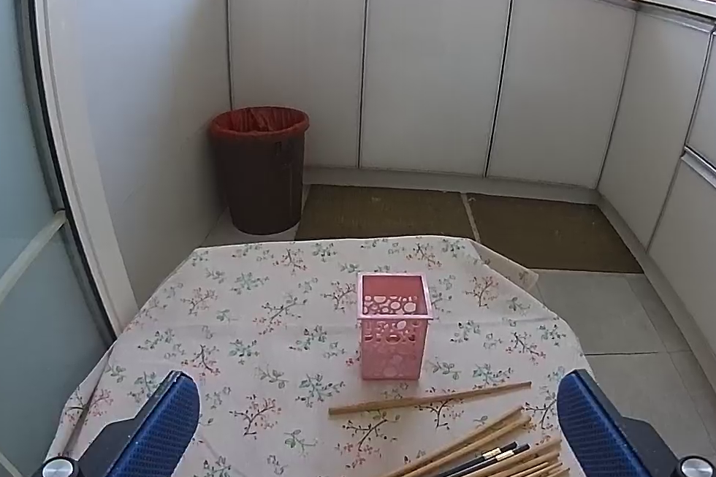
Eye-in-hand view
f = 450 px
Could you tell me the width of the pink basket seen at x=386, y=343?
About 6.9 centimetres
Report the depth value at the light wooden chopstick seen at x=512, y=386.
About 49.6 centimetres
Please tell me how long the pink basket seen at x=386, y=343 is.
About 11.9 centimetres
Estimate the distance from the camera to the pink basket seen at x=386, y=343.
About 46.5 centimetres
